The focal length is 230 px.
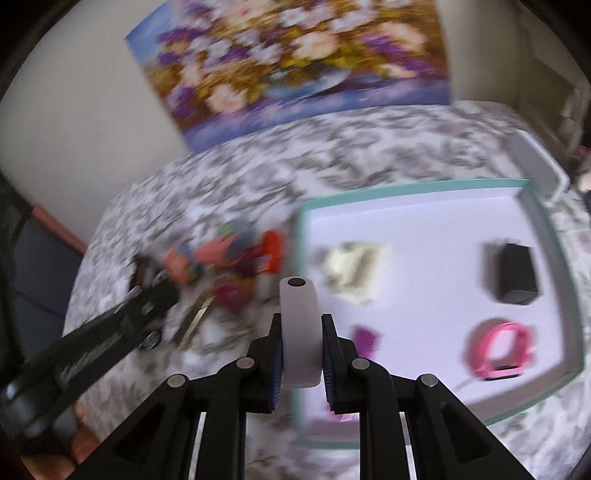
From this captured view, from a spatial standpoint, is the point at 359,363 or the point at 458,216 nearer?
the point at 359,363

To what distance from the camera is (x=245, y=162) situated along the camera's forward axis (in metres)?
0.36

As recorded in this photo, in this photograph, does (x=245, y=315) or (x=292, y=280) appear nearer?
(x=292, y=280)

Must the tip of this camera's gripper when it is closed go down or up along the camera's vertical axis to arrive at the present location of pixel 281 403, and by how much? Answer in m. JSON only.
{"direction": "down", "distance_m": 0.095}

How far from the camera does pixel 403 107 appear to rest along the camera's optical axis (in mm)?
321

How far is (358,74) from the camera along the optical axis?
0.966 ft

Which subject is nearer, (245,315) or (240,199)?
(245,315)

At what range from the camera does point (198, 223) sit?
1.090 feet

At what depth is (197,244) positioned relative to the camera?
0.31 meters

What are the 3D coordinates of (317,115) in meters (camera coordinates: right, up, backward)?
(0.035, 0.281, -0.377)

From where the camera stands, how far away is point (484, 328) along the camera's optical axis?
5.74 inches

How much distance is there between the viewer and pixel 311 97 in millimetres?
346

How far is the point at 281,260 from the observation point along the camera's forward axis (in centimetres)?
24.5

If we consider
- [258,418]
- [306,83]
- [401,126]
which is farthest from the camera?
[306,83]

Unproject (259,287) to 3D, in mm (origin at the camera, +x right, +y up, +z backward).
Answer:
(-41, -28, -229)

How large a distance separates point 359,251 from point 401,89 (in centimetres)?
35.1

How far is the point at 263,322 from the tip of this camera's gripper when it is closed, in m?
0.10

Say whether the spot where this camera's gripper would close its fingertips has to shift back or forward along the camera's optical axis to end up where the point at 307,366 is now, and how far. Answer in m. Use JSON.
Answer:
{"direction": "back", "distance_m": 0.038}

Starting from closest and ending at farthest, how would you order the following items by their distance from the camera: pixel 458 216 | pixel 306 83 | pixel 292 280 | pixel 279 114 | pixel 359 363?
pixel 359 363 < pixel 292 280 < pixel 458 216 < pixel 306 83 < pixel 279 114

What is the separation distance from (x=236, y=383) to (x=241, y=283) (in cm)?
16.5

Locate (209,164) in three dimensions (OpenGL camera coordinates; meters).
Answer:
(-0.187, 0.199, -0.416)

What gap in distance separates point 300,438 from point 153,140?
70.1cm

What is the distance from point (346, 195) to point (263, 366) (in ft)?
0.63

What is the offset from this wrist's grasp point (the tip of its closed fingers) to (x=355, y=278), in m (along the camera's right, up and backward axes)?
(0.044, 0.022, -0.053)

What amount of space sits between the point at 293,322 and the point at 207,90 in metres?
0.48

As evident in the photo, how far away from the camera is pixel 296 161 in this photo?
31.4 centimetres

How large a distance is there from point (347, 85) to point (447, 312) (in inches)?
15.62
